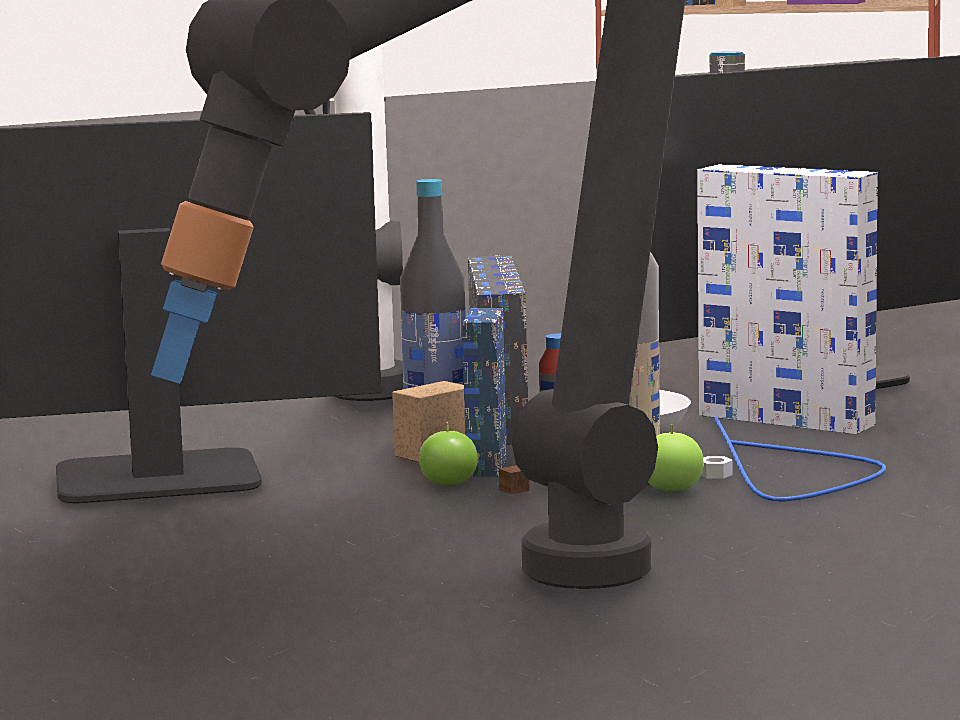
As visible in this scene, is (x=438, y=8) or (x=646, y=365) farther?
(x=646, y=365)

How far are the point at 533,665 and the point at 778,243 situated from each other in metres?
0.919

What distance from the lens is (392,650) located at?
1893mm

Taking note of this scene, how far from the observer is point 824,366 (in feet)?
8.583

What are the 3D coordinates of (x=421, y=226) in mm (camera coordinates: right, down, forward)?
(-68, -156, 2620)

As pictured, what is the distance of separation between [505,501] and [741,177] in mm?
535

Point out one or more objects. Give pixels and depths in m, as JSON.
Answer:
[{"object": "cube", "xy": [512, 480], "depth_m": 2.383}, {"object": "monitor", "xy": [115, 287], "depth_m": 2.439}]

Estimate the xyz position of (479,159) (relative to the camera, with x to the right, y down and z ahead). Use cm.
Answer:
(-0.1, -49.7, 556.2)

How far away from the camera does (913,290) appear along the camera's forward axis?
2.957m

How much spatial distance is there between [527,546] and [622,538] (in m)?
0.089

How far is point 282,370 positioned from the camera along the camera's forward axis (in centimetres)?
249.3

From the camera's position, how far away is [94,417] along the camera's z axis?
2.806m

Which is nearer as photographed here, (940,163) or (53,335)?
(53,335)

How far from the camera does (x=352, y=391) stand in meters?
2.513

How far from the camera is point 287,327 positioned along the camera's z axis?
8.152ft

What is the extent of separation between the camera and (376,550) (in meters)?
2.190

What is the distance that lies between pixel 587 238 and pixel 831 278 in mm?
630

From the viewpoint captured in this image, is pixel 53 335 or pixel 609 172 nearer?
pixel 609 172
